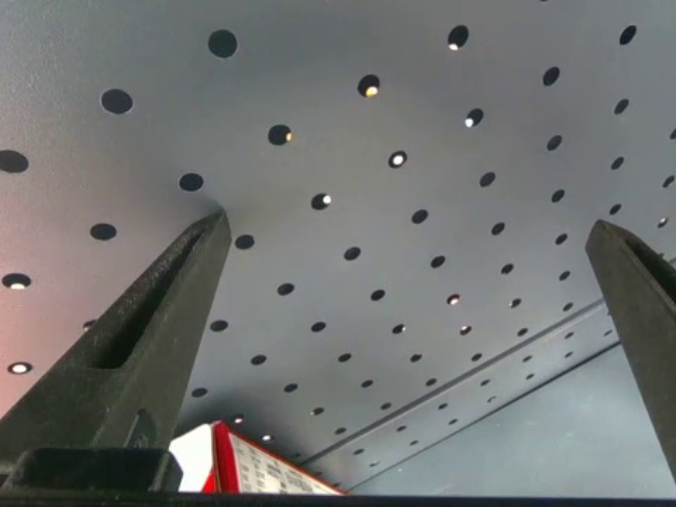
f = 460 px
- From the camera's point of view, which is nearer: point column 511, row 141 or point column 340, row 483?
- Point column 511, row 141.
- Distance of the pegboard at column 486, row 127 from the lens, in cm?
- Close to 13.1 cm.
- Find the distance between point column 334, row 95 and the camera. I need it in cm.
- Its depth is about 11.1 cm.
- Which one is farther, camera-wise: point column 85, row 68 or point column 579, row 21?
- My answer is point column 579, row 21.
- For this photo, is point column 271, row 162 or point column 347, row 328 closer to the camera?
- Point column 271, row 162 is closer.
